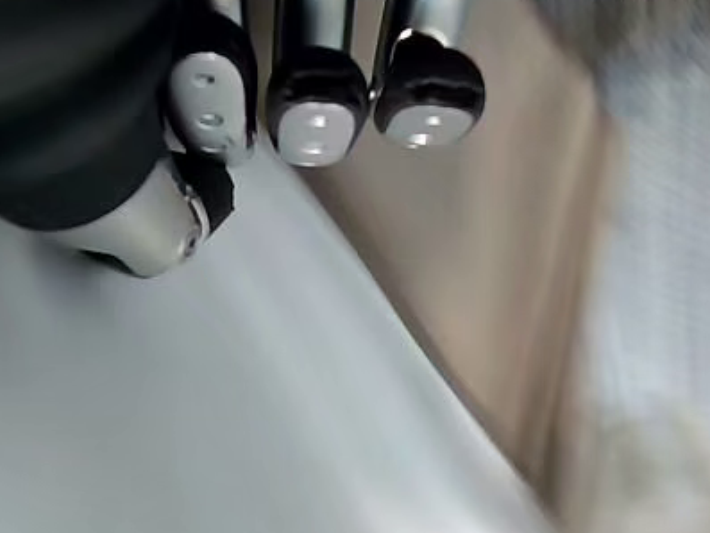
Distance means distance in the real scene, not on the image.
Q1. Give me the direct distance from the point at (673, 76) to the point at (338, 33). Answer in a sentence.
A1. A straight line from the point at (673, 76) to the point at (338, 33) would be 20.4 in long.

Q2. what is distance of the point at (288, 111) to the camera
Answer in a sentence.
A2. The range from the camera to the point at (288, 111) is 4.5 in.

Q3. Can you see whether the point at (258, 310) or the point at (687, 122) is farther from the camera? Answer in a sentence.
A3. Between the point at (258, 310) and the point at (687, 122), the object deeper in the scene is the point at (687, 122).

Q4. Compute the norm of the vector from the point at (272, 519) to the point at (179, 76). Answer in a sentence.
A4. The point at (179, 76) lies at a distance from the point at (272, 519) of about 4.0 in.

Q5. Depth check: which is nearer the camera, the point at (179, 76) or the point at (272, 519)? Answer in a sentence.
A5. Between the point at (272, 519) and the point at (179, 76), the nearer to the camera turns out to be the point at (179, 76).

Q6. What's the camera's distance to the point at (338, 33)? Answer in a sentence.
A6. The point at (338, 33) lies at roughly 4.4 in from the camera.

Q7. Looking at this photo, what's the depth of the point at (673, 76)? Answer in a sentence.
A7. In camera coordinates, the point at (673, 76) has a depth of 20.7 in.

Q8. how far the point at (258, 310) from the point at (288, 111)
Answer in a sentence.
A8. The point at (288, 111) lies at a distance from the point at (258, 310) of about 2.3 in.

